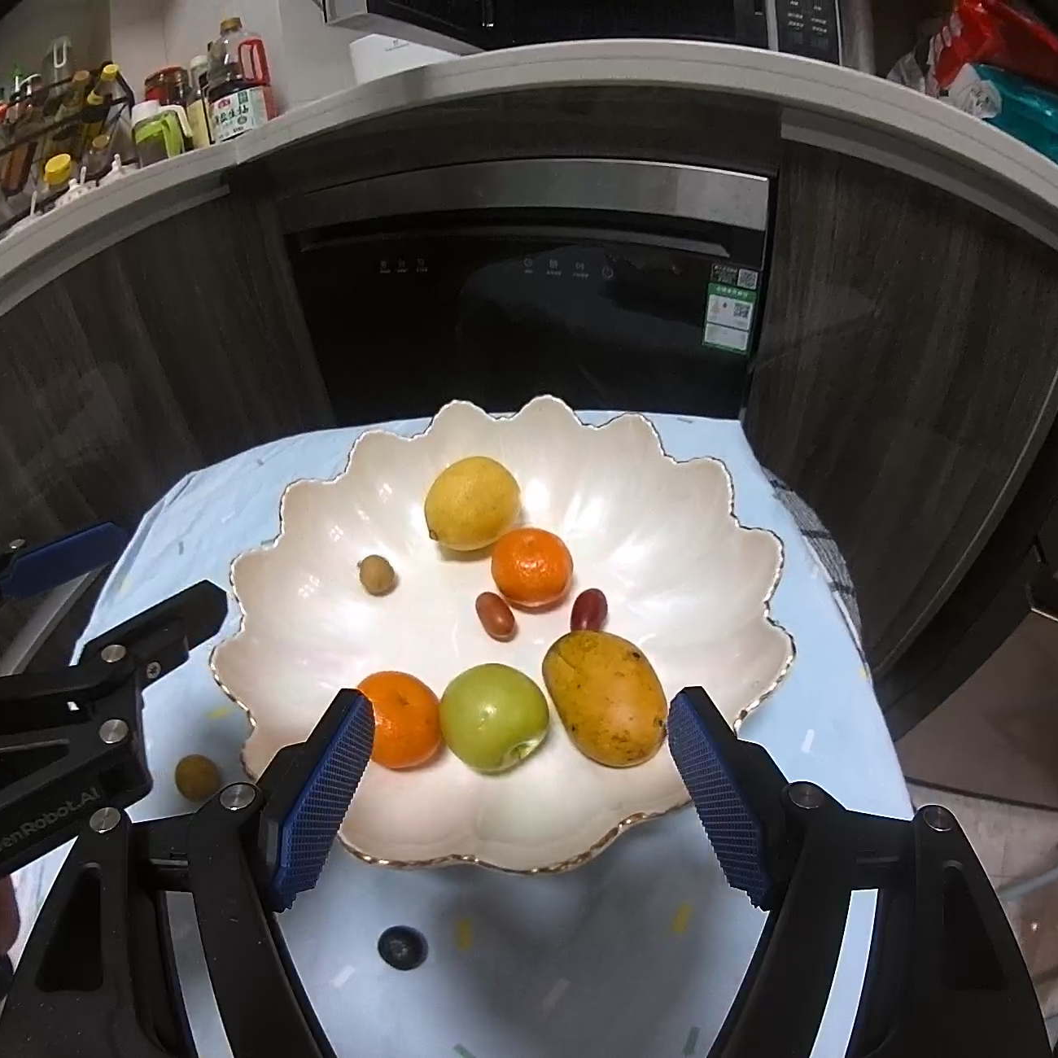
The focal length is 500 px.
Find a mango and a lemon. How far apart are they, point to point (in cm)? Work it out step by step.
Mango: at (605, 701), depth ≈ 20.6 cm
Lemon: at (473, 503), depth ≈ 28.3 cm
Difference in the image plane ≈ 11.2 cm
Depth difference = 28.3 − 20.6 = 7.7 cm
Distance = √(difference in the image plane² + depth difference²) = √(11.2² + 7.7²) = 13.6 cm
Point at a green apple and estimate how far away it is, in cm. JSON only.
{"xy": [495, 714], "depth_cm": 20.2}
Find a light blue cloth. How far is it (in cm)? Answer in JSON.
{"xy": [554, 961], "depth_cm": 16.4}
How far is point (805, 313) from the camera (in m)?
0.348
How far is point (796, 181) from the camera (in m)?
0.266
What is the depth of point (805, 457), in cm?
44.9
